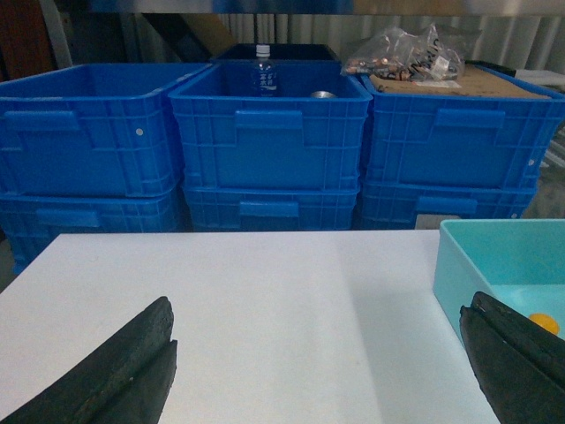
measured depth of the surface at (115, 265): 518 millimetres.
lens-to-surface at (323, 335) distance: 408 millimetres.
depth to the surface at (170, 47): 1265 millimetres.
